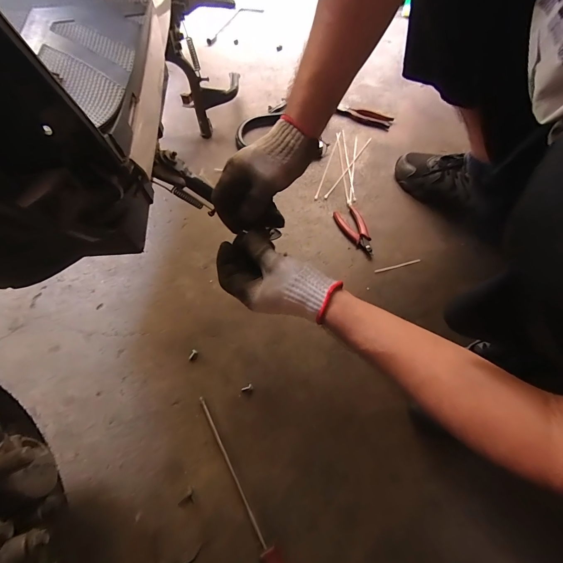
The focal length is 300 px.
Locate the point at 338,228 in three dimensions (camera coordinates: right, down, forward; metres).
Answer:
(0.117, -0.110, 0.614)

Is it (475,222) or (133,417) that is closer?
(133,417)

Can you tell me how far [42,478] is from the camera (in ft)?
0.768

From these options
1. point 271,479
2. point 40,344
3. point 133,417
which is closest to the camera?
point 271,479

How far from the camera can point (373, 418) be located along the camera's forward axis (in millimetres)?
428

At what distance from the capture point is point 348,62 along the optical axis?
1.082 ft

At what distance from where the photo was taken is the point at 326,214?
631 mm

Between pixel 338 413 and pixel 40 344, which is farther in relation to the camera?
pixel 40 344

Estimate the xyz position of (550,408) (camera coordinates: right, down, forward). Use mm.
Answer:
(208, 98, 229)

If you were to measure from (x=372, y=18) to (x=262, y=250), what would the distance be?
0.275 m

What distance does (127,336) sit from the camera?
0.498 meters

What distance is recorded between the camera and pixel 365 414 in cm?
43.1

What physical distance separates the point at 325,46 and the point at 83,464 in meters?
0.597

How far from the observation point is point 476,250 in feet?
1.911

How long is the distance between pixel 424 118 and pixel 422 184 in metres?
0.330

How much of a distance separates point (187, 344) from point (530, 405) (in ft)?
1.412

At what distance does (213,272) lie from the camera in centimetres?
56.4

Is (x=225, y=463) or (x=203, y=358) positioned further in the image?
(x=203, y=358)

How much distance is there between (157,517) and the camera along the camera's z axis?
1.234 feet

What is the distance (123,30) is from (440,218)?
1.990ft

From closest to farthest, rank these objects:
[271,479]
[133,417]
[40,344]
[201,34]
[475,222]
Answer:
[271,479], [133,417], [40,344], [475,222], [201,34]

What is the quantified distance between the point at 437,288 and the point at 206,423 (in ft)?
1.475

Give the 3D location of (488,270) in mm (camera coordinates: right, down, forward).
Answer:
(385, -20, 553)
